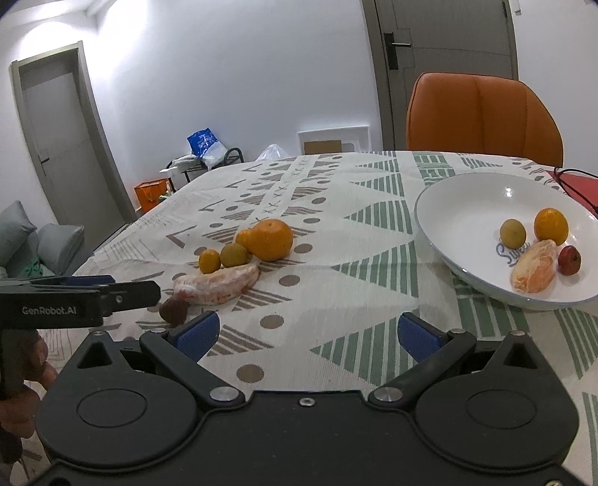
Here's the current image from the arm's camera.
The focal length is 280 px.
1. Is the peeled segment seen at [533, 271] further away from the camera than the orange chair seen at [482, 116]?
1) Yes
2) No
2
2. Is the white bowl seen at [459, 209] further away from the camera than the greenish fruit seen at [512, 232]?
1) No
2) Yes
2
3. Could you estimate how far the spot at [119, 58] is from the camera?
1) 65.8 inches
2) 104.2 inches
1
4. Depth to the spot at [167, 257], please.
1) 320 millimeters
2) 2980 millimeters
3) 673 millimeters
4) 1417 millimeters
1
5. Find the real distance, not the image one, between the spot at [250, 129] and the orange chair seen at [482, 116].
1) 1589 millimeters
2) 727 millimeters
1
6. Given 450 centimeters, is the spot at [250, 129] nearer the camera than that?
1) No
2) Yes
2
